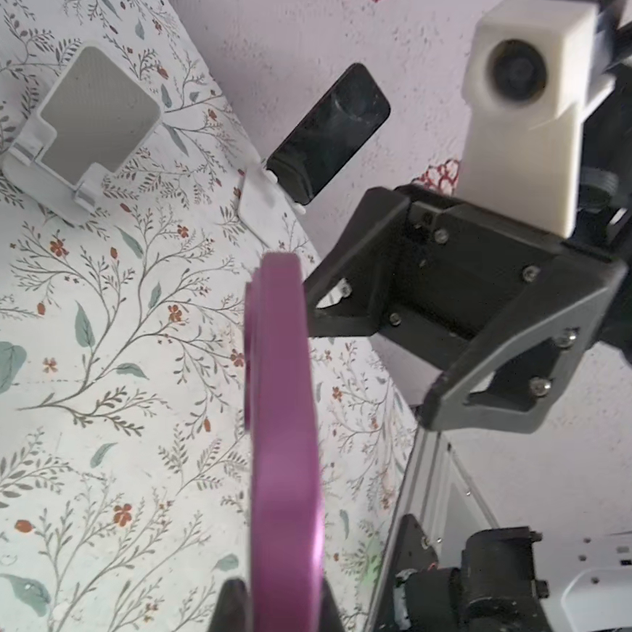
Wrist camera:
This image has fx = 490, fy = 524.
Q1. Out of the dark phone at pixel <350, 110> and the purple stand at pixel <268, 397>, which one is the farther away? Answer in a sentence.
A1. Measured from the camera, the farther of the dark phone at pixel <350, 110> and the purple stand at pixel <268, 397> is the dark phone.

Q2. how far the dark phone at pixel <350, 110> from the purple stand at pixel <268, 397>
(Unit: inches) Answer in a sentence.
A2. The distance from the dark phone at pixel <350, 110> to the purple stand at pixel <268, 397> is 20.8 in.

Q3. how wide would u say the dark phone at pixel <350, 110> is
(Unit: inches) Answer in a sentence.
A3. The breadth of the dark phone at pixel <350, 110> is about 2.7 in.

